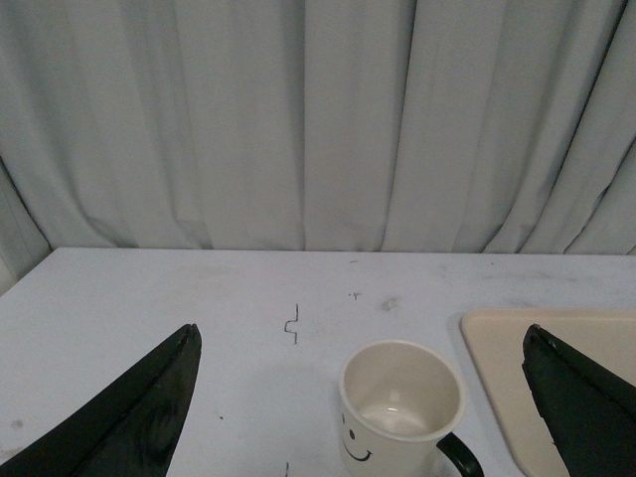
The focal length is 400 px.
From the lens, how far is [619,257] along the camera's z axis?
1.983 ft

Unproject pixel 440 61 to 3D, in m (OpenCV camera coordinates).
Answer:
(0.136, -0.203, 0.436)

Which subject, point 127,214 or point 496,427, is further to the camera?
point 127,214

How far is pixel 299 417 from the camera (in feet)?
1.217

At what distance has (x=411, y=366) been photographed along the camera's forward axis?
1.126 feet

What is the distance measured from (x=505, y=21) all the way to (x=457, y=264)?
0.317 meters

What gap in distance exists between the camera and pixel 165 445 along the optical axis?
83mm

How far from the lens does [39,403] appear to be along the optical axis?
1.260 feet

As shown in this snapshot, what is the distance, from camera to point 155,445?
79 mm

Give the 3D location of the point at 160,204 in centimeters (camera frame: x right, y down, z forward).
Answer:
(-22.2, -5.6, 55.8)

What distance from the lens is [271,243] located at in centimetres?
60.7

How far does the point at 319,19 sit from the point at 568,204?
0.412 meters

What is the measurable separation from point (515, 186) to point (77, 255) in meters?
0.653

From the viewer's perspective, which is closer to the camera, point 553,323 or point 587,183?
point 553,323

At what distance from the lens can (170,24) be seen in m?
0.432

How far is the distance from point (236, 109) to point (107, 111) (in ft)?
0.517

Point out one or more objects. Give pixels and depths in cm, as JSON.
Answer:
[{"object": "mug", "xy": [397, 411], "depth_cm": 37.7}]
